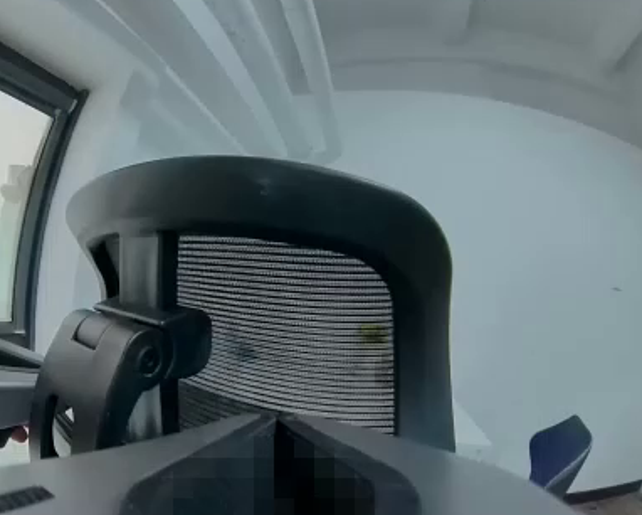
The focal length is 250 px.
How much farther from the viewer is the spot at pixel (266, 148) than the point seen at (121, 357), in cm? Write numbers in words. one hundred fifty-one centimetres
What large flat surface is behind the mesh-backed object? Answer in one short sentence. A plain, pale wall is behind the mesh-backed object.
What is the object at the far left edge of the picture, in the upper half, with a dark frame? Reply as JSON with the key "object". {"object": "window"}
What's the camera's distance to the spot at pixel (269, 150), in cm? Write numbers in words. one hundred sixty centimetres
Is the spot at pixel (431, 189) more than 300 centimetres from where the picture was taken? no
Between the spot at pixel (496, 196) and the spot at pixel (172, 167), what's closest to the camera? the spot at pixel (172, 167)
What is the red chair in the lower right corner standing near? The chair there is dark blue, not red; it's near the wall.
